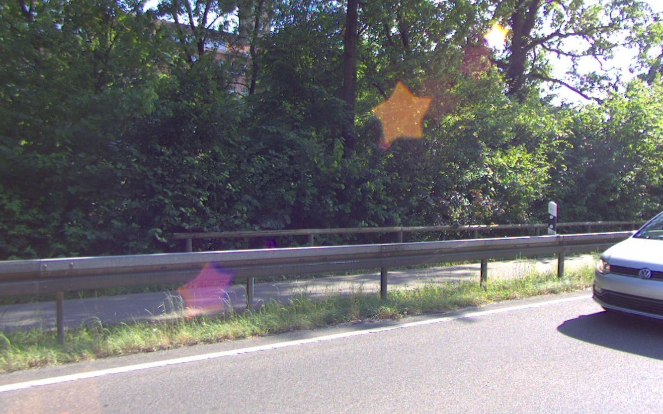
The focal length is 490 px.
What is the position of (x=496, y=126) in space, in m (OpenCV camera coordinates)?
(4.30, -2.01, 12.71)

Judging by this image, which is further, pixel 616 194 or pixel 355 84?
pixel 616 194

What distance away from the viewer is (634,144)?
1533 centimetres

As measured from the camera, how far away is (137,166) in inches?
322

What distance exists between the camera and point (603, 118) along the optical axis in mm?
15187

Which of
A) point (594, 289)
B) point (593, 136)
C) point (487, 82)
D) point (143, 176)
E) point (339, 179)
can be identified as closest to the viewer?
point (594, 289)

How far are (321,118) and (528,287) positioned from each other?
6.86m

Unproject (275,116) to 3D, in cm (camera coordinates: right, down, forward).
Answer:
(-166, -258, 1441)

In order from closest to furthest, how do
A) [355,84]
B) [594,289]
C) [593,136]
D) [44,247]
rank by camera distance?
1. [44,247]
2. [594,289]
3. [355,84]
4. [593,136]

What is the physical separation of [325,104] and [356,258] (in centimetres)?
705

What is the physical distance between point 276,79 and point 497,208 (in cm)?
657

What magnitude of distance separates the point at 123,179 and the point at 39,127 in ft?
4.83

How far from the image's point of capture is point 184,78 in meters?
9.46

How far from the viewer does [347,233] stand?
11110mm

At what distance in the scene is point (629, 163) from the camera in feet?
51.6

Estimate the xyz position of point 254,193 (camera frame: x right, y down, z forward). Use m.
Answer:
(-1.50, -0.26, 9.54)

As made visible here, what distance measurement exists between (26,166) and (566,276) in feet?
29.9

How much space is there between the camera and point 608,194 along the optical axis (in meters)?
15.0

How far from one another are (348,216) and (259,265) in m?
5.09

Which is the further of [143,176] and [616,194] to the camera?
[616,194]

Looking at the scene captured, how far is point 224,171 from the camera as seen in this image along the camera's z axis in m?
9.13

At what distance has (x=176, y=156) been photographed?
27.8ft

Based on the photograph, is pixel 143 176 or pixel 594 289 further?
pixel 143 176
